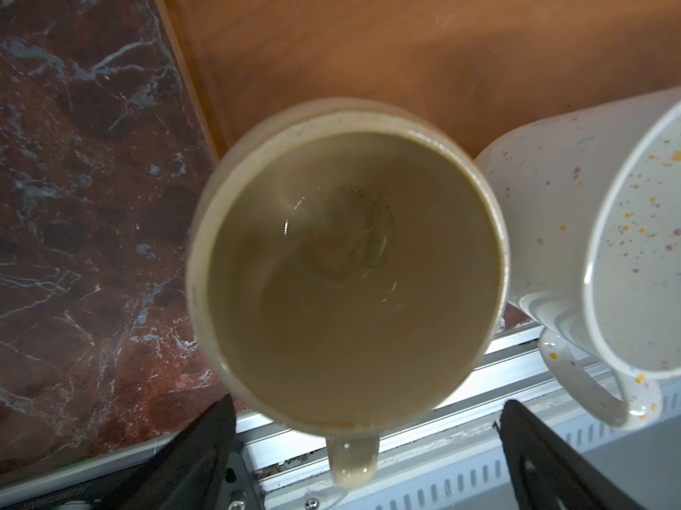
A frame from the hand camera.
The depth of the surface at 138,403 is 6.9 inches.
The direct distance between the surface at 138,403 and the surface at 378,416 works out to 6.2 inches.
A straight line from the surface at 85,453 to the surface at 111,352 would be 2.5 inches long.
The estimated depth of the surface at 581,216 from the camera is 3.0 inches.
The surface at 378,416 appears at a camera distance of 3.4 inches.
For the surface at 111,352 versus the surface at 215,118, the deeper object is the surface at 111,352.
